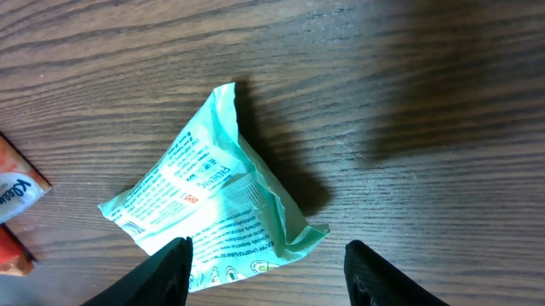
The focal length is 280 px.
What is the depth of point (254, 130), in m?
0.118
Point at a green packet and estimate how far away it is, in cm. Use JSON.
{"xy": [210, 196], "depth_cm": 12.1}
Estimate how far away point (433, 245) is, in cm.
11.9
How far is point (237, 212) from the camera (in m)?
0.118
